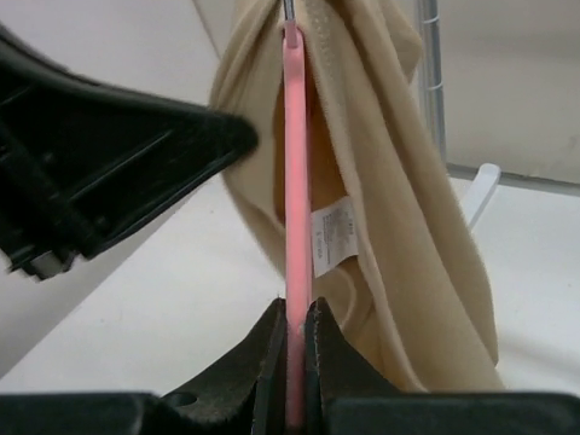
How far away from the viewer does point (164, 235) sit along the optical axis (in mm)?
857

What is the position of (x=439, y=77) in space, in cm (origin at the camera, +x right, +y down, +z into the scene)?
(14.2, -13.2, 45.3)

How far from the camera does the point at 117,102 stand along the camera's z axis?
0.189m

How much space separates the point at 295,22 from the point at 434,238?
0.410 ft

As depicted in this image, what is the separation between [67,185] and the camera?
185mm

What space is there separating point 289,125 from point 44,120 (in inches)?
3.63

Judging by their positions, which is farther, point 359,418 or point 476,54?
point 476,54

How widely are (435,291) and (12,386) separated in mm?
683

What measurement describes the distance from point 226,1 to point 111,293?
52.2 cm

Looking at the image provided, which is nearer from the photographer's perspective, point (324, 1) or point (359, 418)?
point (359, 418)

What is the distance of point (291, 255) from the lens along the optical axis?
134 millimetres

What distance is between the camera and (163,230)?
86.7 centimetres

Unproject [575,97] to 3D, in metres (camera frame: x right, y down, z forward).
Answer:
(0.370, -0.156, 0.603)

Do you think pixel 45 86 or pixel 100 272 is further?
pixel 100 272

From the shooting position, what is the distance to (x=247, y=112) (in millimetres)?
208

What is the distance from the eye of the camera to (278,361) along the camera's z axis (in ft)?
0.309

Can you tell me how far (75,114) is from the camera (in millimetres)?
183

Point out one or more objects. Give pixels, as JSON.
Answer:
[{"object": "pink hanger", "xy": [296, 170]}]
